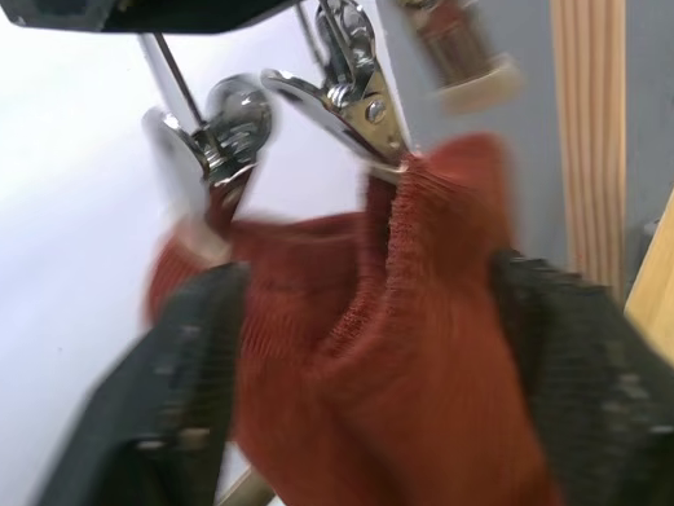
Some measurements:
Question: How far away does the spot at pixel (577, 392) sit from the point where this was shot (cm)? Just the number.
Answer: 7.2

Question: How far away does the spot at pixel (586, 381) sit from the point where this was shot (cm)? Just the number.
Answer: 7.1

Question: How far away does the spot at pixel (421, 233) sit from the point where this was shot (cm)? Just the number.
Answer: 9.9

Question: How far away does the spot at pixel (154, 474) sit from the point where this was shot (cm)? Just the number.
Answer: 6.3

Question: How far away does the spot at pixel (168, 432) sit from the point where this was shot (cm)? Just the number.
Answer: 6.2

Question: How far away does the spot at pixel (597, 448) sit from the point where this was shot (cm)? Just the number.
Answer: 6.9

